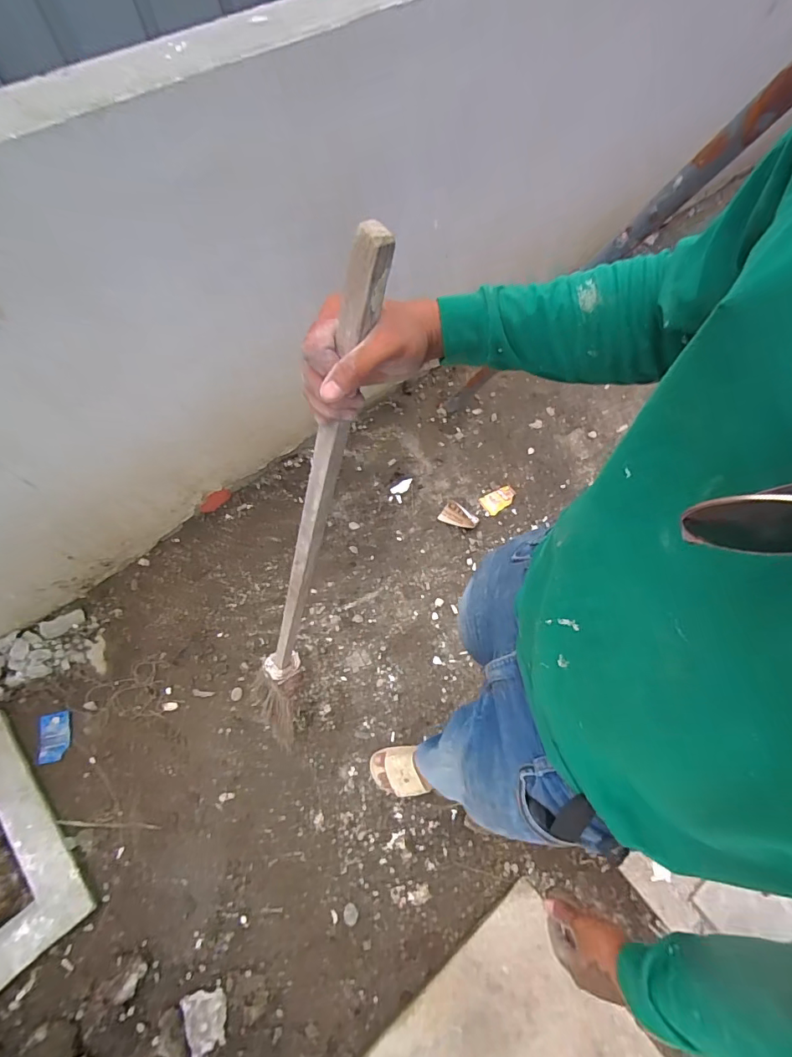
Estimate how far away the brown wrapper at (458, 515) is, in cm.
157.0
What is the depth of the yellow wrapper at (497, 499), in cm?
161.3
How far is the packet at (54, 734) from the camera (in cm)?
129.6
